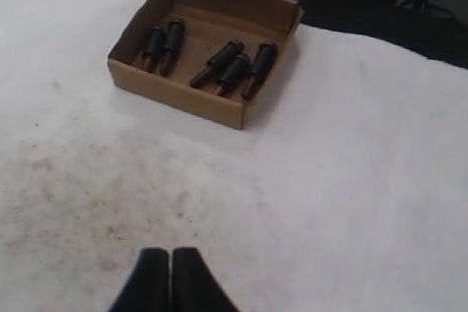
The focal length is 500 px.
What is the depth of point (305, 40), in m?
0.559
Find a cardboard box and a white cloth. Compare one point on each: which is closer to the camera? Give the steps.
Cardboard box: pixel (219, 11), depth ≈ 58.4 cm
White cloth: pixel (9, 179), depth ≈ 48.4 cm
Compare the depths: 48.4 < 58.4
Closer: white cloth
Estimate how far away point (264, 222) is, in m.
0.442
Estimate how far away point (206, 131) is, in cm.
50.0
